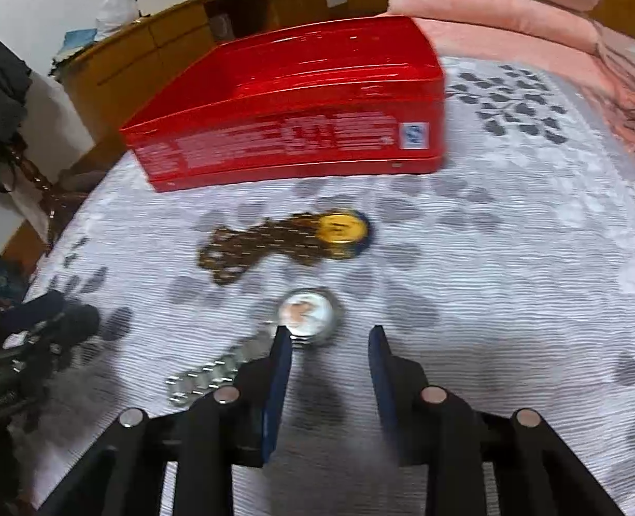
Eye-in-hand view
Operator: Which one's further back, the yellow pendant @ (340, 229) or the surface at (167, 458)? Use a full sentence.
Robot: When the yellow pendant @ (340, 229) and the surface at (167, 458) are compared by camera distance, the farther is the yellow pendant @ (340, 229).
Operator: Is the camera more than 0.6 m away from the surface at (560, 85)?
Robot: no
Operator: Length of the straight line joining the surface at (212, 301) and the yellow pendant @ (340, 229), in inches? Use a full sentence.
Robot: The surface at (212, 301) and the yellow pendant @ (340, 229) are 3 in apart.
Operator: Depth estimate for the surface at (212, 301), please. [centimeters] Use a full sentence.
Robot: The distance from the camera to the surface at (212, 301) is 17 cm.
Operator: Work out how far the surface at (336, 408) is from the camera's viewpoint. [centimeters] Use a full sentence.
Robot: The distance from the camera to the surface at (336, 408) is 12 cm.
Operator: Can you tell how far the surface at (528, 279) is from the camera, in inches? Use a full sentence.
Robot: The z-distance from the camera to the surface at (528, 279) is 5 in.
